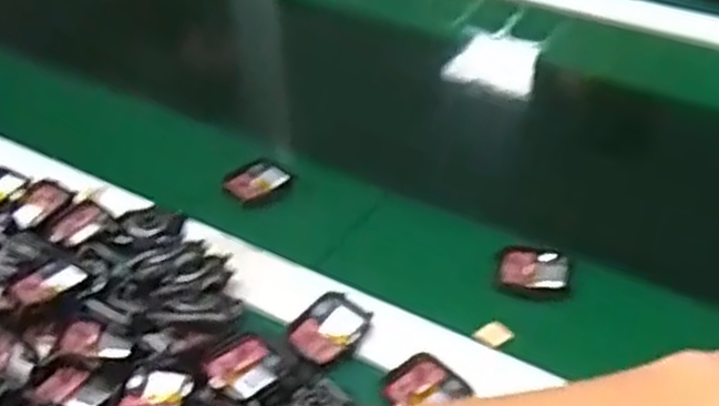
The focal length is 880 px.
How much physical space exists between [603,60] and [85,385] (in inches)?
49.12

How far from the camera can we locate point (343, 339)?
487mm

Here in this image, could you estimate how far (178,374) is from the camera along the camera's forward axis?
0.46 meters

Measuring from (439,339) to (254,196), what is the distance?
0.591 ft

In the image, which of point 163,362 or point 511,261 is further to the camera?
point 511,261

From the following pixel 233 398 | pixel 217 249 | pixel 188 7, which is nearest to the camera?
pixel 233 398

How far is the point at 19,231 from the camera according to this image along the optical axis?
0.56 metres

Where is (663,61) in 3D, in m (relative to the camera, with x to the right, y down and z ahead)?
(0.537, -0.250, 1.536)

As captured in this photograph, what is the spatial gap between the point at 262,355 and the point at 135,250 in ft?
0.43

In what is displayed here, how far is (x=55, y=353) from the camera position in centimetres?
46.6

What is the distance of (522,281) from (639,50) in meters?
1.10

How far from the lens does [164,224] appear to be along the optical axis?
0.57 metres

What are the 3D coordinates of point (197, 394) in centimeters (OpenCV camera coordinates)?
(-8.2, 9.7, 44.6)

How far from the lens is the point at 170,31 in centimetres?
193.1

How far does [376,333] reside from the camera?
0.49m

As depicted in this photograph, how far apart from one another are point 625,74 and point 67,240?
3.913 feet

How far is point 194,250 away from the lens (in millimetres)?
539

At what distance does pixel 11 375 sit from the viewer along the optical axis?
18.27 inches

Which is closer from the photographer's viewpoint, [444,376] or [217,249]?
[444,376]

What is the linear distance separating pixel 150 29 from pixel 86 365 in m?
1.55

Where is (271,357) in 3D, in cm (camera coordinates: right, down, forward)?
(-4.6, 8.2, 46.3)

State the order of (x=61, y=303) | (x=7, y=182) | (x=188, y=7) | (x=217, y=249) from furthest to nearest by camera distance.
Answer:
(x=188, y=7) → (x=7, y=182) → (x=217, y=249) → (x=61, y=303)

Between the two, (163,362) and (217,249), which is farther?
(217,249)
